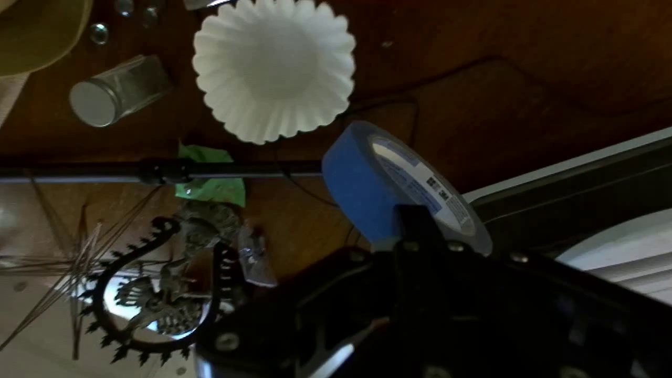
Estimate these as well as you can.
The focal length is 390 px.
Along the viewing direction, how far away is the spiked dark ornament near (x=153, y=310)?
39.3 cm, roughly.
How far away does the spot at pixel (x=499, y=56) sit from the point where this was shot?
40.1 cm or so.
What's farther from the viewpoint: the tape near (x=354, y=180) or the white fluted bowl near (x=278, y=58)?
The white fluted bowl is further away.
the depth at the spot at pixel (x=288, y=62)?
Roughly 41.7 cm.
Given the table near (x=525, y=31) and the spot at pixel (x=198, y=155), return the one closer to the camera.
It looks like the table near (x=525, y=31) is nearer.
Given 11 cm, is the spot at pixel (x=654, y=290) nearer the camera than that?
No.
